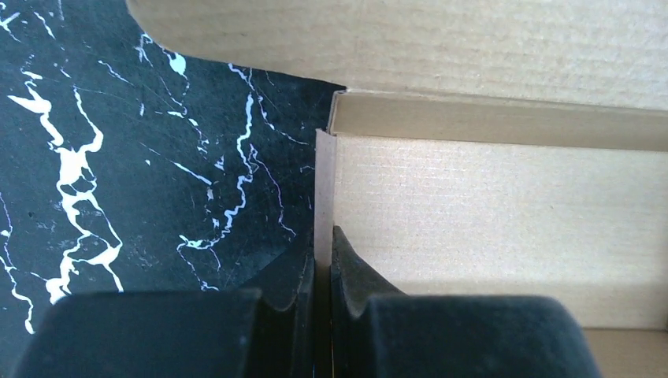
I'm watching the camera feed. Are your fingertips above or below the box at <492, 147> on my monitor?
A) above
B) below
B)
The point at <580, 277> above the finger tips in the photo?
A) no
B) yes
A)
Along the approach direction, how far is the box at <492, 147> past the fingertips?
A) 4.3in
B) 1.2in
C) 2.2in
B)
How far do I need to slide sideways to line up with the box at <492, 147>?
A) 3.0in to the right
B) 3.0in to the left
A)
